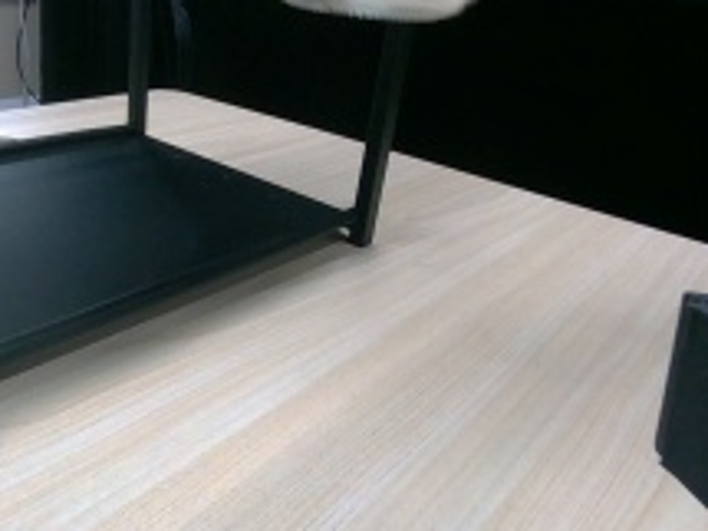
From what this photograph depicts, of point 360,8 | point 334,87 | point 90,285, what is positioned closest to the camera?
point 360,8

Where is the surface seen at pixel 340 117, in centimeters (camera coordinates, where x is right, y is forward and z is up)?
(-2.8, 132.3, 27.2)

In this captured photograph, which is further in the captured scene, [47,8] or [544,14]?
[47,8]

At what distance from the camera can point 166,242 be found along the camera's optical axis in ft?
1.184

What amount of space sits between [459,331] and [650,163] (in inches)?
32.75

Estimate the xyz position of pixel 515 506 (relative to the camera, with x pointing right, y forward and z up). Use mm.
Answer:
(52, 243, -79)

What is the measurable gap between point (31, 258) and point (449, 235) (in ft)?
0.828

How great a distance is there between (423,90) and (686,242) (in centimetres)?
77.7

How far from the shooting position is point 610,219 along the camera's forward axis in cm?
53.4

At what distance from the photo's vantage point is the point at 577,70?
3.581ft

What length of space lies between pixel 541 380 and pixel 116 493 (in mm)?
186

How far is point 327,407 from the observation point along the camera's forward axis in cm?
27.5

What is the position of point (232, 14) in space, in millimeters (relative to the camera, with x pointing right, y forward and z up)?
(-239, 1377, 488)

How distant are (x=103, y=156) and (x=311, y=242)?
17.7 cm

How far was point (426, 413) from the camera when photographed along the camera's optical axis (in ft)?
0.927

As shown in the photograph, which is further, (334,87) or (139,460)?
(334,87)

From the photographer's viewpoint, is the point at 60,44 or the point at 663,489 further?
the point at 60,44

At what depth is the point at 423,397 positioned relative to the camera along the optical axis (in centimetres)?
29.2

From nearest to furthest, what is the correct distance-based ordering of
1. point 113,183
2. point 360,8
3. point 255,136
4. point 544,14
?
point 360,8
point 113,183
point 255,136
point 544,14

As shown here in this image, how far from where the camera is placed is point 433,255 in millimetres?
428

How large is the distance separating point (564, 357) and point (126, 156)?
0.308 meters

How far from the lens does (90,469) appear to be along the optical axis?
8.74 inches

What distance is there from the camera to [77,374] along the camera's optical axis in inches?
10.47
